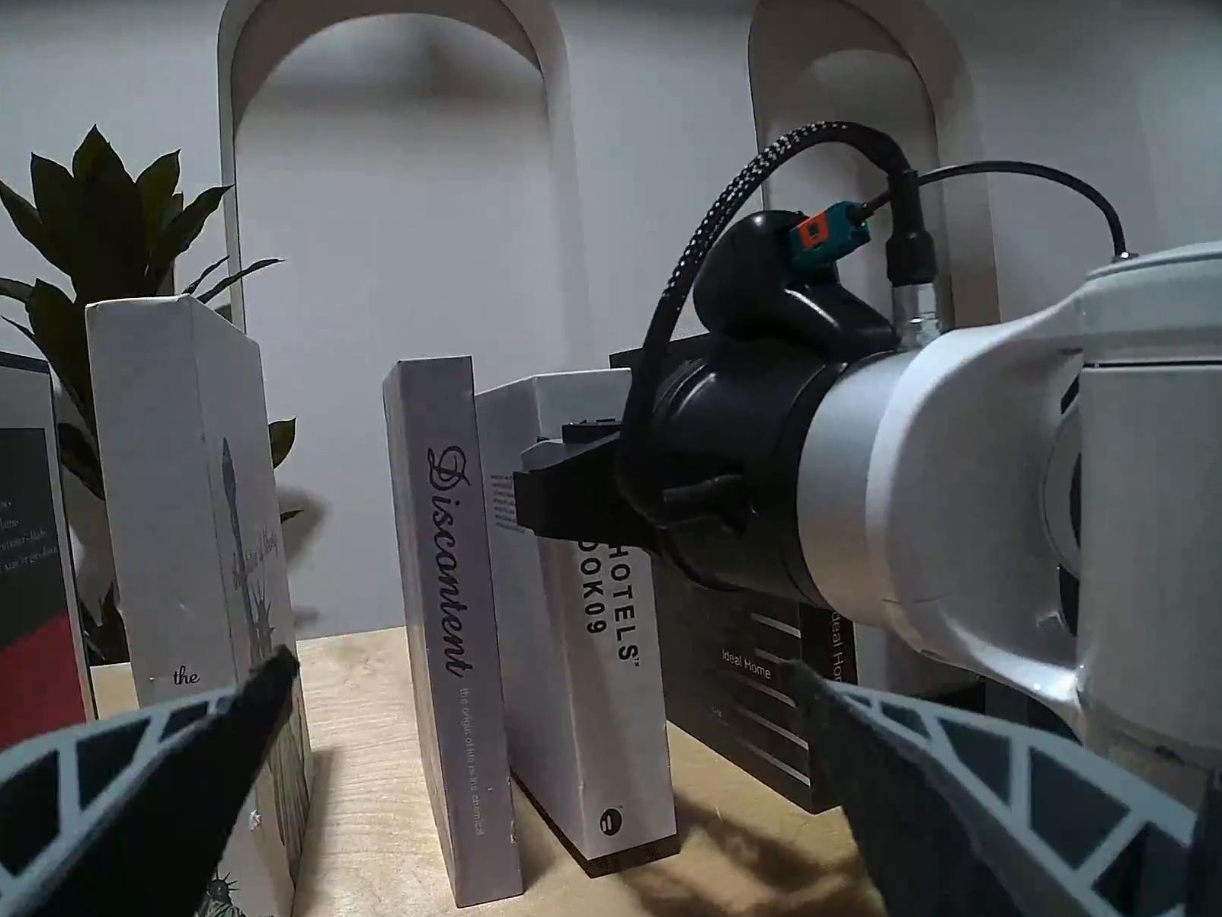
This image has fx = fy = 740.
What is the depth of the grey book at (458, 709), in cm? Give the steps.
Actual size ≈ 23.9 cm
Endpoints: (425, 359), (477, 903)
Apparent size = √((477 - 425)² + (903 - 359)²) = 546 px
Distance from the camera = focal length × actual size / apparent size = 740 × 23.9 / 546 = 32.4 cm
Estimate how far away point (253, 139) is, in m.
1.697
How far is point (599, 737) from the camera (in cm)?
32.5
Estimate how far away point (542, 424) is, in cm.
33.5
